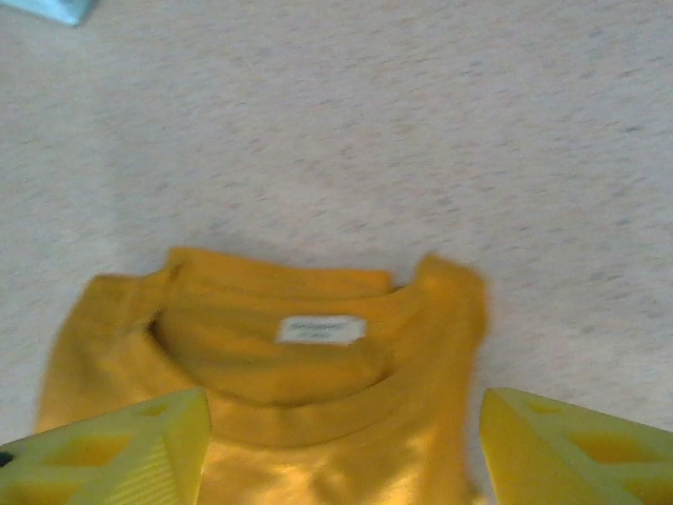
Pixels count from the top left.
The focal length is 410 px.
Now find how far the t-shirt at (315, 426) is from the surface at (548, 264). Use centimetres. The vector from the surface at (548, 264) to the t-shirt at (315, 426) has a length of 16.3 centimetres.
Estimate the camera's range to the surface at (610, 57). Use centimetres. The range from the camera to the surface at (610, 57) is 26.5 centimetres.
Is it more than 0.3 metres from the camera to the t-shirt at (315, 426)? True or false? False.
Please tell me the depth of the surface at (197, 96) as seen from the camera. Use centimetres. From the viewpoint of this photo, the surface at (197, 96) is 34.8 centimetres away.
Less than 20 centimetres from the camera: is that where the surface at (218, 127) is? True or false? False.
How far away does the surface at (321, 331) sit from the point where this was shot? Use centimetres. The surface at (321, 331) appears at a camera distance of 22.2 centimetres.
